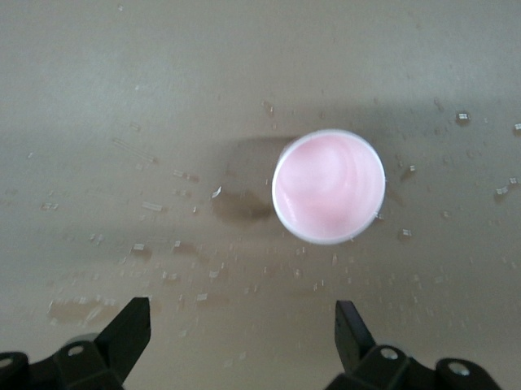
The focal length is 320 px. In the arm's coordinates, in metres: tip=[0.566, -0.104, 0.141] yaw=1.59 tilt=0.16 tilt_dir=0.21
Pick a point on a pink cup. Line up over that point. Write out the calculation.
Pink cup: at (328, 188)
Going straight down, the gripper lands at: (247, 226)
Gap right in the picture ~ 0.074 m
Gap up in the picture ~ 0.039 m
Picture right, in the arm's axes = (cos(yaw), sin(yaw)) = (cos(1.59), sin(1.59)) = (-0.019, 1.000)
Picture up, in the arm's axes = (-sin(yaw), cos(yaw)) = (-1.000, -0.019)
Move = gap right * picture right + gap up * picture up = 0.074 * (-0.019, 1.000) + 0.039 * (-1.000, -0.019) = (-0.040, 0.073) m
Goal = tip + move = (0.566, -0.104) + (-0.040, 0.073) = (0.526, -0.031) m
Distance to move = sqrt((-0.040)**2 + 0.073**2) = 0.083 m
Lined up already (within 0.02 m)? 0.083 >= 0.02, so no
